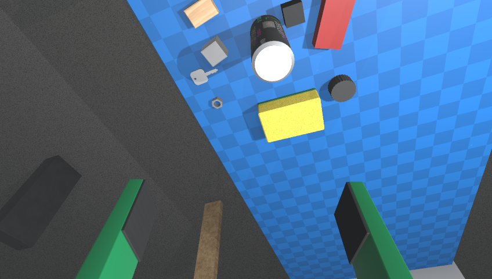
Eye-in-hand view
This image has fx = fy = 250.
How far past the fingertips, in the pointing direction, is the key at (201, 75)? ~14.1 in
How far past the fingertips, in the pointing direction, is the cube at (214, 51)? ~13.0 in
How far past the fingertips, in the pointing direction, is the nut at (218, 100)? ~13.8 in
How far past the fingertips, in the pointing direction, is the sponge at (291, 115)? ~12.7 in
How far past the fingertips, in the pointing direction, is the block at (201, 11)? ~13.6 in
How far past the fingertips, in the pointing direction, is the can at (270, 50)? ~8.9 in
